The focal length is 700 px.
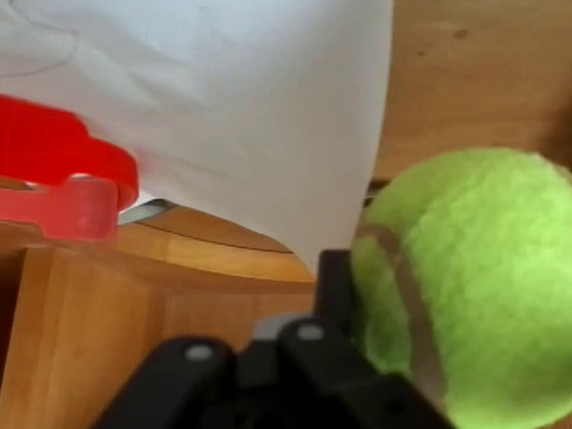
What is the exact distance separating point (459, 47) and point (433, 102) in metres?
0.036

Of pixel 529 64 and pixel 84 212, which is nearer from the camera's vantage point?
pixel 529 64

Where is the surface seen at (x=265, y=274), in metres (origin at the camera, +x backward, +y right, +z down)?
(-0.427, -0.012, 0.036)

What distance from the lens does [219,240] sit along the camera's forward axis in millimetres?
413

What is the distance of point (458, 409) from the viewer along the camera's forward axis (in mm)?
136

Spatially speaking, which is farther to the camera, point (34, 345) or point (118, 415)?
point (34, 345)

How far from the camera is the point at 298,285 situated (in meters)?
0.441

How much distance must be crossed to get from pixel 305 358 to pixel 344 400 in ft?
0.066

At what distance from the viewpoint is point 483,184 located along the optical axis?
0.462ft

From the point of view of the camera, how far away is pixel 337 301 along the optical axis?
5.33 inches

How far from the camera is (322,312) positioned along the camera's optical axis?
13.1 centimetres

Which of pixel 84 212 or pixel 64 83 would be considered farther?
pixel 84 212

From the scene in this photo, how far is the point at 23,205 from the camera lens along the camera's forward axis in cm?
26.6

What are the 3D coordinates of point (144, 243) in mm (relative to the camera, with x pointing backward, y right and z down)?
(-396, -78, 16)

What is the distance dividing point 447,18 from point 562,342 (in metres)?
0.093

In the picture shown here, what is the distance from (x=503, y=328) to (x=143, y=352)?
38.0 cm

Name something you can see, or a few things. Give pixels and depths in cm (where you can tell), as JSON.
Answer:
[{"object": "red band", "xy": [19, 140]}, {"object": "paper", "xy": [189, 40], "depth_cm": 19.8}]

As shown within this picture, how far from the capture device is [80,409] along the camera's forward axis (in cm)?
41.1
